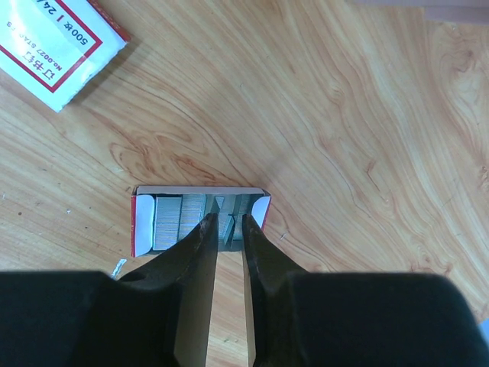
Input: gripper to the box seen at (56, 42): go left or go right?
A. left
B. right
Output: A
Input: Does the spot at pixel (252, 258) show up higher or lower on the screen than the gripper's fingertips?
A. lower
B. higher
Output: A
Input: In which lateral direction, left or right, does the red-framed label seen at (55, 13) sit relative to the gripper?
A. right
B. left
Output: B
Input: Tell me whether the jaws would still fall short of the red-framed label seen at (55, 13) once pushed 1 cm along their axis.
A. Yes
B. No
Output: A
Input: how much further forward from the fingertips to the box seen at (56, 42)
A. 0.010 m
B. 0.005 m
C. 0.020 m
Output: C
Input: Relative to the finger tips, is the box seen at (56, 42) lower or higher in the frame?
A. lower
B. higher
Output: B
